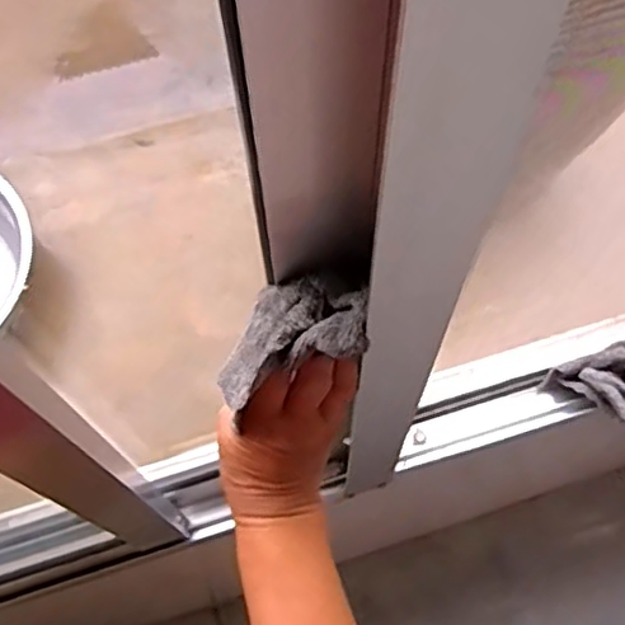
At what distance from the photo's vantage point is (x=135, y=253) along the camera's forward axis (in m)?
1.84

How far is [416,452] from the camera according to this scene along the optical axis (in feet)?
2.67

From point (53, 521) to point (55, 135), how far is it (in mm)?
1460

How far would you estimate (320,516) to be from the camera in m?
0.49

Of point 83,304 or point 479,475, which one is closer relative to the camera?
point 479,475

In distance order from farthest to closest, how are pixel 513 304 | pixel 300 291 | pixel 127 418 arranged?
pixel 513 304, pixel 127 418, pixel 300 291

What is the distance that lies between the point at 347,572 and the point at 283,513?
3.126ft

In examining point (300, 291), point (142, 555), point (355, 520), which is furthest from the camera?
point (355, 520)

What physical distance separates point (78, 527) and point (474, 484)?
86.0cm

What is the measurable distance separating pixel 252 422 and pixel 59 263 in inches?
58.39

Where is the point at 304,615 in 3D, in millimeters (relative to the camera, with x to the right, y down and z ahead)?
(-5, 180, 458)

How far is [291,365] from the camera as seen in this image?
0.41m

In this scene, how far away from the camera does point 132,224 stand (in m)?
1.86

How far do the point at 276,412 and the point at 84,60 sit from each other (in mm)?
1779

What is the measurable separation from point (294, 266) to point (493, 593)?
117.7 cm

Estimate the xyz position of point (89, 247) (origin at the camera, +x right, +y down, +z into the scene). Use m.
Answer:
(-0.524, -0.153, 1.850)

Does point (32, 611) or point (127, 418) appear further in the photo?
point (127, 418)

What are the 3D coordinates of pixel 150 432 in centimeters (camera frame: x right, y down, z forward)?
(-35.5, 26.4, 171.2)

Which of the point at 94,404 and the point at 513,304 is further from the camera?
the point at 513,304

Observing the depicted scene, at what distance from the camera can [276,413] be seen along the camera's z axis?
1.487 feet

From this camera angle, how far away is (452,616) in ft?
4.55

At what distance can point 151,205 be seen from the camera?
1.88 m

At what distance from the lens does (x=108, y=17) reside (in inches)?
80.85
